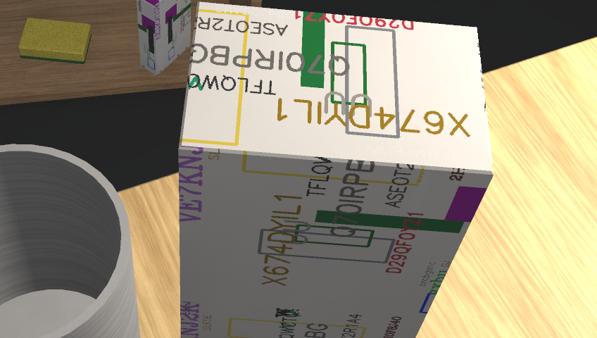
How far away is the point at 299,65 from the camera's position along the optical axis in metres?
0.296

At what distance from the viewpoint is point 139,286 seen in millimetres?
422

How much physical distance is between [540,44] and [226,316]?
61.45 inches

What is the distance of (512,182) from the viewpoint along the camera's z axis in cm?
47.8

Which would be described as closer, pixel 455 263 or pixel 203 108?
pixel 203 108

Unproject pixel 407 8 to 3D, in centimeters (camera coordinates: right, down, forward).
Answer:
(21.6, -31.8, 183.0)

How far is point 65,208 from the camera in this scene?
35.5 centimetres

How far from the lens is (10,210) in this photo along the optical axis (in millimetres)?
356

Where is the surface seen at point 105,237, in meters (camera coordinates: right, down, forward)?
(-0.074, 0.026, 0.354)

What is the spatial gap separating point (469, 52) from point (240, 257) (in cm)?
10.6

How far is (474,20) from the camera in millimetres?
1831

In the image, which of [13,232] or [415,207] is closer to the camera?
[415,207]

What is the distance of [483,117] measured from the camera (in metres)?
0.291

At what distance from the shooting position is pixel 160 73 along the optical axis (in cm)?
164.8

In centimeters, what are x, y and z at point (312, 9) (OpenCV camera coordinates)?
(2.8, -31.2, 180.3)

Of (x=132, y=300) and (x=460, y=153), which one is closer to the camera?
(x=460, y=153)

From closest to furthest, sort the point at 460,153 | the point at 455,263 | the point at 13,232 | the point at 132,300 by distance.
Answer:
the point at 460,153 → the point at 132,300 → the point at 13,232 → the point at 455,263

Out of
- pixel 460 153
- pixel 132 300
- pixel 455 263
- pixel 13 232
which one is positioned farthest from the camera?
pixel 455 263

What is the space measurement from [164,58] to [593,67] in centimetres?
118.3

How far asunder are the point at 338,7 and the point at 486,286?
1.423 m

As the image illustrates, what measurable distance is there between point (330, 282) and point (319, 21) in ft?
0.314

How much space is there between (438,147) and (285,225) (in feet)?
0.194

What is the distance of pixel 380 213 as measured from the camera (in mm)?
299
